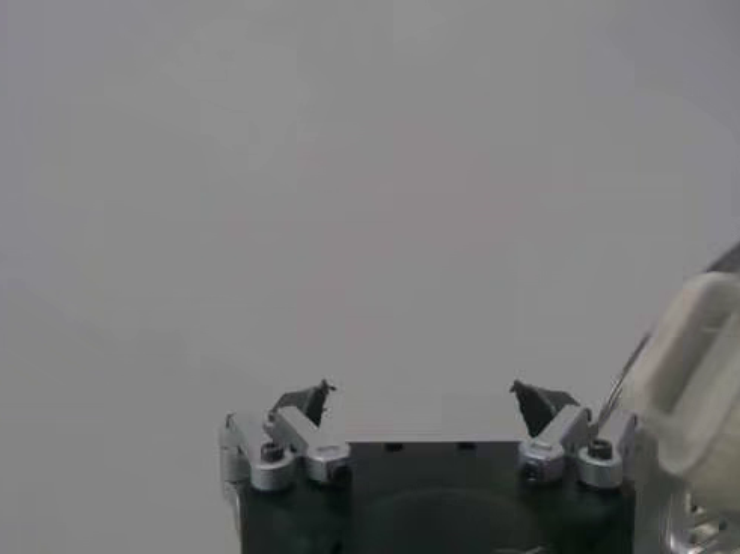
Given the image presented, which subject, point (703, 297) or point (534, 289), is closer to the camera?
point (703, 297)

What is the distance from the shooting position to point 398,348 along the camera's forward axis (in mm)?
562

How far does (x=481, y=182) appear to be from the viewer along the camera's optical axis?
59.7cm

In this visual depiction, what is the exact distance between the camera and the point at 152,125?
543mm

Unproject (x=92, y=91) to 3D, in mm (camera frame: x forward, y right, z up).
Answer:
(535, -290, 195)

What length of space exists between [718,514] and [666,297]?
0.354 m

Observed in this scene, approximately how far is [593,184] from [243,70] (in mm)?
440

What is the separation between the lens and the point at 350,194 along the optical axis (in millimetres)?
569

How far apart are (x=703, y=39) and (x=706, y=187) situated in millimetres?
205

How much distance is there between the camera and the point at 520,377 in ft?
1.894

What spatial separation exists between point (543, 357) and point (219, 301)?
1.242ft

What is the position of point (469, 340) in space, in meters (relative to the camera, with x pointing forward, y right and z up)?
(0.573, 0.116, -0.074)

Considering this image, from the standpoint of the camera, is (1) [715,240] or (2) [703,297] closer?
(2) [703,297]

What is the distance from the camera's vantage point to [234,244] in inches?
21.69

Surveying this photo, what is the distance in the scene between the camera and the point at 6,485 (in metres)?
0.521

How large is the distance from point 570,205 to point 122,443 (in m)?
0.580

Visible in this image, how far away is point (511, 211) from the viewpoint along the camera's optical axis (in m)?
0.599

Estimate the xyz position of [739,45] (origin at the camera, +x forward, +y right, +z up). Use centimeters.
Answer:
(64.9, 50.0, 31.3)

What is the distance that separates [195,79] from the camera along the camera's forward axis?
55.1 centimetres

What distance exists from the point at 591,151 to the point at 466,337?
11.42 inches

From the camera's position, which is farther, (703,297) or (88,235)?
(88,235)
